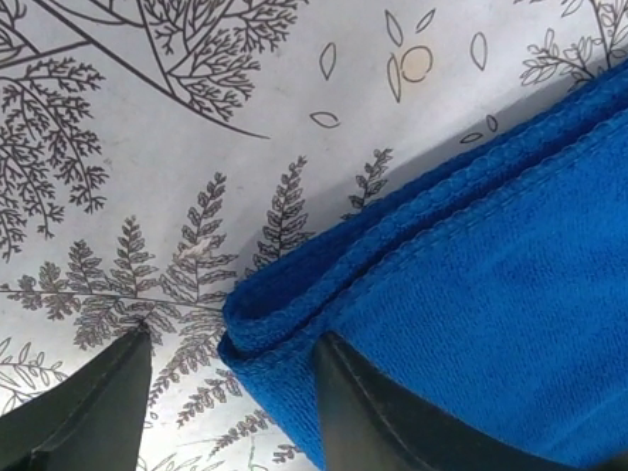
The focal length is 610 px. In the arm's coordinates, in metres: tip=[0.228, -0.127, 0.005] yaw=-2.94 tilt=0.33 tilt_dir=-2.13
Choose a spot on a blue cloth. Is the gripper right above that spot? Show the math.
Blue cloth: at (581, 285)
Where the gripper would land: (229, 343)
Gap right in the picture ~ 0.092 m
Gap up in the picture ~ 0.007 m
Picture right, in the arm's axes = (cos(yaw), sin(yaw)) = (cos(-2.94), sin(-2.94)) = (-0.980, -0.200)
Picture up, in the arm's axes = (-sin(yaw), cos(yaw)) = (0.200, -0.980)
Move = gap right * picture right + gap up * picture up = 0.092 * (-0.980, -0.200) + 0.007 * (0.200, -0.980) = (-0.089, -0.025) m
Goal = tip + move = (0.228, -0.127) + (-0.089, -0.025) = (0.139, -0.152) m
Length of the move = sqrt((-0.089)**2 + (-0.025)**2) = 0.092 m
Lined up (within 0.02 m)? 0.092 >= 0.02, so no
